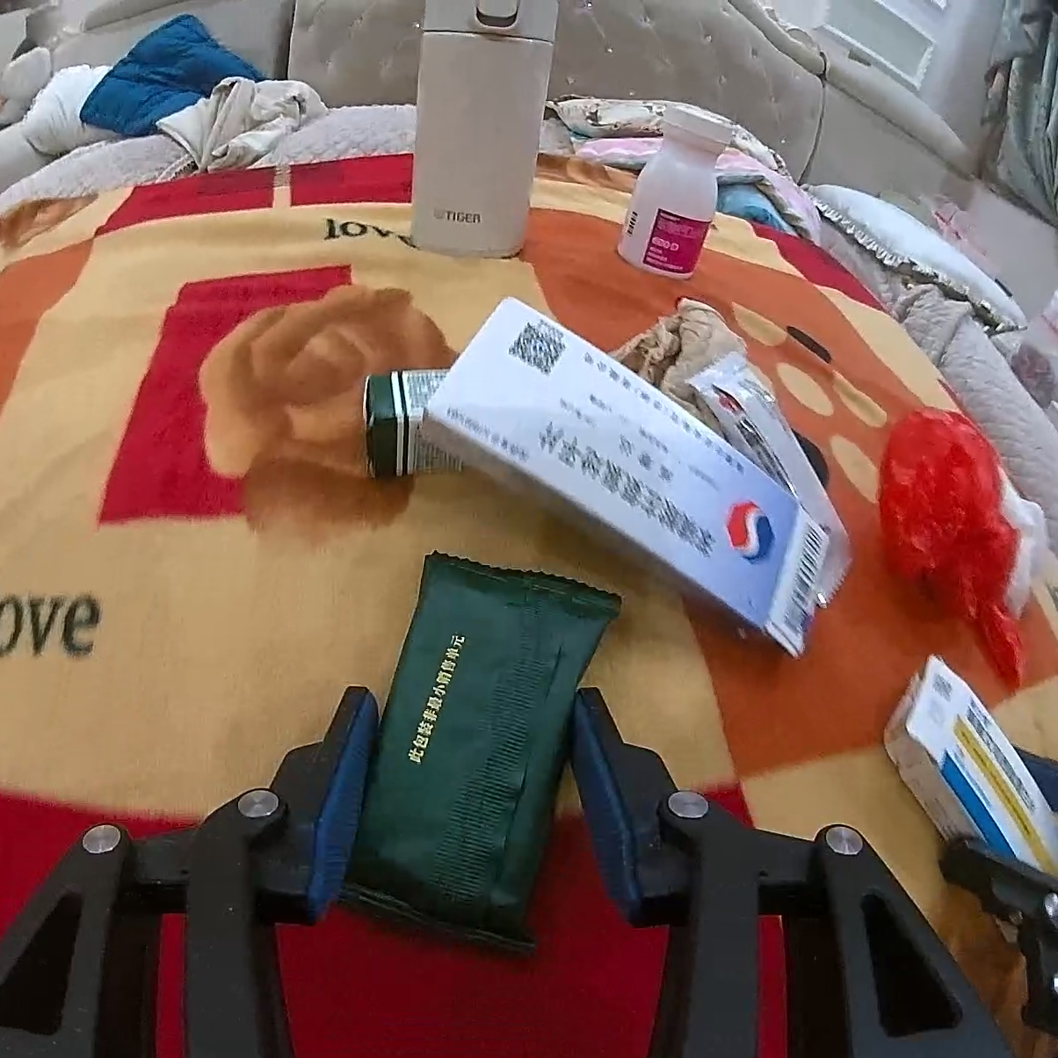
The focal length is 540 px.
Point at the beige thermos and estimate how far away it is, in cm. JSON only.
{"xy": [484, 124], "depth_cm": 18.8}
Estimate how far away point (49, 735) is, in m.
0.11
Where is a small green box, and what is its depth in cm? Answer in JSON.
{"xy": [401, 423], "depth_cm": 14.6}
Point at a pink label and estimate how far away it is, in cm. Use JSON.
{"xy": [677, 212], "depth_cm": 23.5}
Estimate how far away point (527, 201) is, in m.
0.24
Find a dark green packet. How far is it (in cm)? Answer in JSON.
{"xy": [480, 748], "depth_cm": 10.9}
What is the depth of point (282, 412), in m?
0.17
